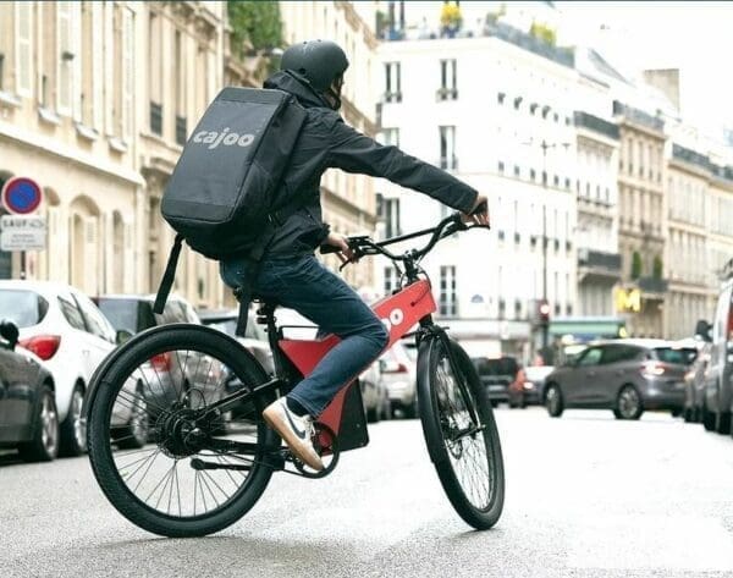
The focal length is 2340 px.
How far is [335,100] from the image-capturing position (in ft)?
31.4

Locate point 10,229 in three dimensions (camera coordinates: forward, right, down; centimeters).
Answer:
(2725, -414, -70)

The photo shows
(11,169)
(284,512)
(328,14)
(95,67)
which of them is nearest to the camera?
(284,512)

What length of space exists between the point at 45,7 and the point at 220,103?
1152 inches

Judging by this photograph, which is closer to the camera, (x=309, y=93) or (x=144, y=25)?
(x=309, y=93)

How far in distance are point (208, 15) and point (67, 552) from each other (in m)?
42.6

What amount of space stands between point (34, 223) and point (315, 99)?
18159 millimetres

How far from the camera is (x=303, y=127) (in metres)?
9.26

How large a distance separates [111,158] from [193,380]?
111 ft

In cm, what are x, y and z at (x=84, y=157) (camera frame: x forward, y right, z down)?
(4016, -483, -226)

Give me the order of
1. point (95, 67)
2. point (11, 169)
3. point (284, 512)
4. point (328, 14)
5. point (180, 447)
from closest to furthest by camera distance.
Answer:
point (180, 447) → point (284, 512) → point (11, 169) → point (95, 67) → point (328, 14)

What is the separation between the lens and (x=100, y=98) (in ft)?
137

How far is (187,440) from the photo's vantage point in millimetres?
9289

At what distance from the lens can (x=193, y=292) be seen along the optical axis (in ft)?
162

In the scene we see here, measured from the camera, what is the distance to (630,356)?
4353 centimetres

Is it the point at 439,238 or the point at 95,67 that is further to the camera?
the point at 95,67

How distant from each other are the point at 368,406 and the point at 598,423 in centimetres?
349

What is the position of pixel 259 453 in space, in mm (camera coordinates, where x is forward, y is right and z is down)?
(9453, -431, 666)

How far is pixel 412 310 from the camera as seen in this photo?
32.4 ft

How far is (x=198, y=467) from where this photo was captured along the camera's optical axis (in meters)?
9.31

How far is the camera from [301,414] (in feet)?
30.1

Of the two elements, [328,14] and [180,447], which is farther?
[328,14]

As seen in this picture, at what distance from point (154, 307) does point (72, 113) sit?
30.4m
